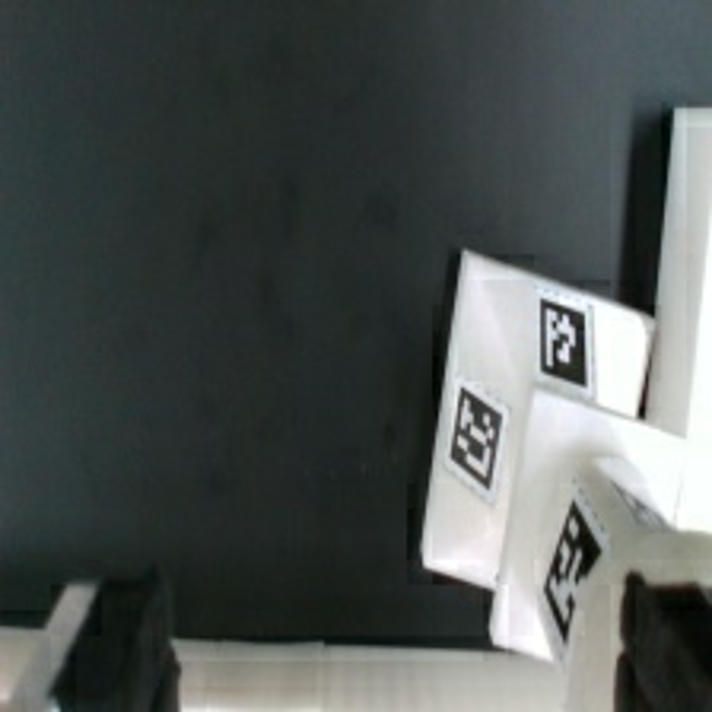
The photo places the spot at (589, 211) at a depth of 226 mm.
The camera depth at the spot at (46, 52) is 212 mm.
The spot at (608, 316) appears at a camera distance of 222 mm.
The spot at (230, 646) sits 250 mm from the camera.
